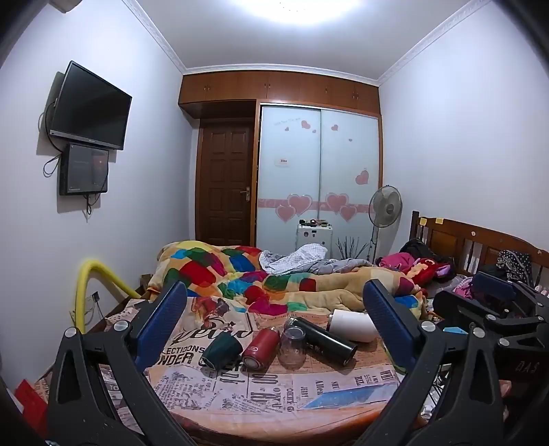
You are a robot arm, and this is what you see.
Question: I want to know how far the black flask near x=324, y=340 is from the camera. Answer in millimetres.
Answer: About 444 millimetres.

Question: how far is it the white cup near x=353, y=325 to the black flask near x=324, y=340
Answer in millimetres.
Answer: Just about 94 millimetres.

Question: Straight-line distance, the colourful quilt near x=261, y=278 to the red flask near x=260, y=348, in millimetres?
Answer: About 641 millimetres, straight-line.

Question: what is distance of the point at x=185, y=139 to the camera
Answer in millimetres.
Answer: 2574 millimetres.

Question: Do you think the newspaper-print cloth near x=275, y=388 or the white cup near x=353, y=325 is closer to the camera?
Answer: The newspaper-print cloth, by the look of it.

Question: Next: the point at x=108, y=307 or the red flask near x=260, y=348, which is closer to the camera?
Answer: The red flask near x=260, y=348 is nearer.

